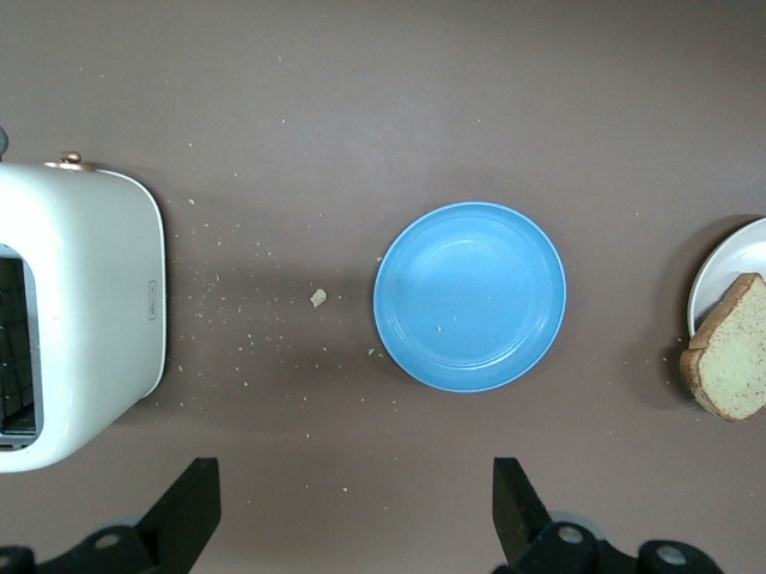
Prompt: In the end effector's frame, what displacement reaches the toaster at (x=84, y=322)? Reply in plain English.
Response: 20.6 centimeters left, 2.6 centimeters up and 16.6 centimeters forward, gripper frame.

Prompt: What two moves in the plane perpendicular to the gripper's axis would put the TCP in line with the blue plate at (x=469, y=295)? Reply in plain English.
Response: 9.6 centimeters right and 3.0 centimeters up, roughly.

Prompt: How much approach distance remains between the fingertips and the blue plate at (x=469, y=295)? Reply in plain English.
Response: Roughly 32.7 centimeters ahead of the tips.

